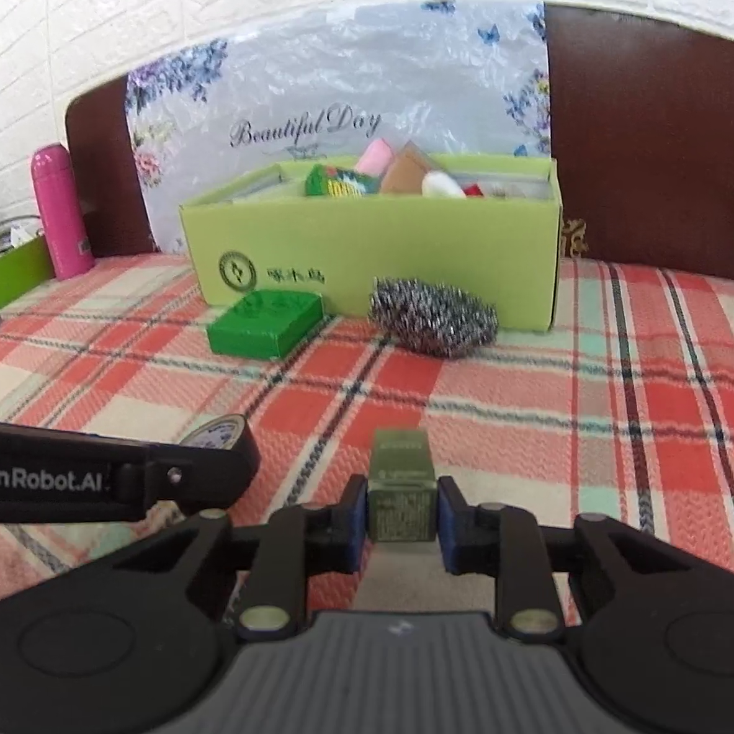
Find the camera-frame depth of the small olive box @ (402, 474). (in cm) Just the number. 13.3
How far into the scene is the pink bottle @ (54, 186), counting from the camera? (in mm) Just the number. 457
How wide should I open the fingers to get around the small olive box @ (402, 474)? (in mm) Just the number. 19
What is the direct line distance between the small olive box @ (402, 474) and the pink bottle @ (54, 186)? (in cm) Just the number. 63.8
